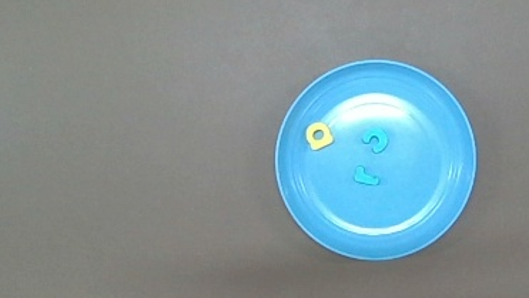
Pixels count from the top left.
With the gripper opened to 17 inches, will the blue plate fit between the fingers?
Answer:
yes
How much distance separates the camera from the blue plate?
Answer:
22.3 inches
